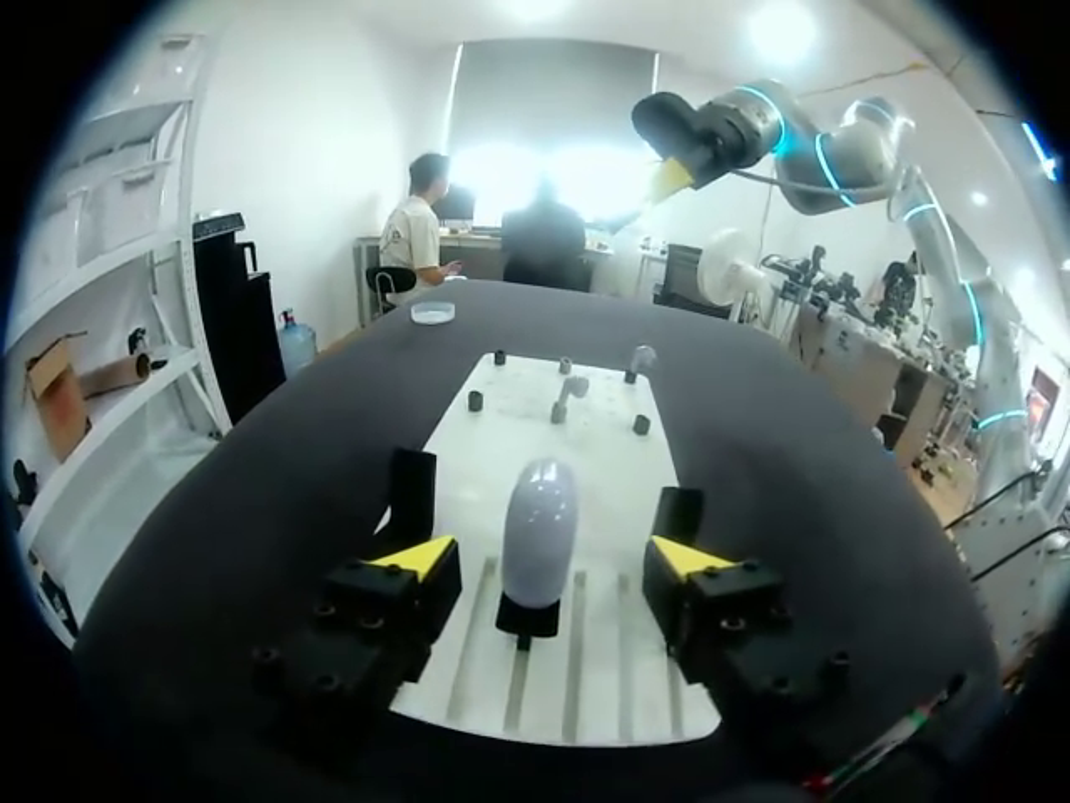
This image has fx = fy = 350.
[request] How wide does the pale lavender oval earbud case measure?
A. 0.035 metres
B. 0.022 metres
C. 0.056 metres
[reply] B
[request] What's the z-distance of the pale lavender oval earbud case from the camera?
A. 0.187 metres
B. 0.102 metres
C. 0.342 metres
[reply] B
